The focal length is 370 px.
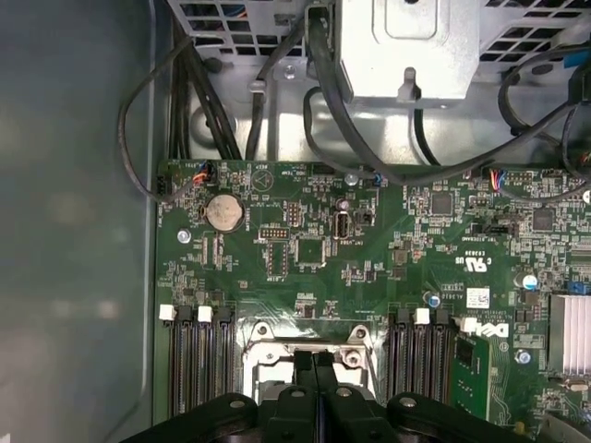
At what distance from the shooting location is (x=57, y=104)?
0.127 m

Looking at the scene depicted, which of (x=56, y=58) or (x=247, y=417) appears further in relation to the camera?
(x=56, y=58)

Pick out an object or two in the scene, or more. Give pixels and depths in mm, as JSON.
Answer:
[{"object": "round silver coin battery", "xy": [225, 213], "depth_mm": 203}]

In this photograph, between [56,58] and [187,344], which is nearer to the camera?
[56,58]

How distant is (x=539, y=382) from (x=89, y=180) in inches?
10.04

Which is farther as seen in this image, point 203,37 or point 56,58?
point 203,37

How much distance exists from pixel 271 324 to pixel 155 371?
72 millimetres

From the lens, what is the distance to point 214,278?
8.25 inches

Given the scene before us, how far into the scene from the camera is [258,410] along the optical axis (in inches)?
4.23

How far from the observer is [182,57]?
0.215 metres

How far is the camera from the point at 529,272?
0.677ft

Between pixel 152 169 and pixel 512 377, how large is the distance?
0.235 meters

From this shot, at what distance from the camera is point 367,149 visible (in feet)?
0.526

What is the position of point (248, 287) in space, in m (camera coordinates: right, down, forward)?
(-0.025, 0.035, 0.209)

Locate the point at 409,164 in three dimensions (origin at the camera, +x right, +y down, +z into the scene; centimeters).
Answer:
(6.6, -3.5, 20.7)

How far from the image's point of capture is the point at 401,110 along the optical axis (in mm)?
220

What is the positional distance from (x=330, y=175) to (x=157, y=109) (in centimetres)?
10.6

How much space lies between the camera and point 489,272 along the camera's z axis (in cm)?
20.7
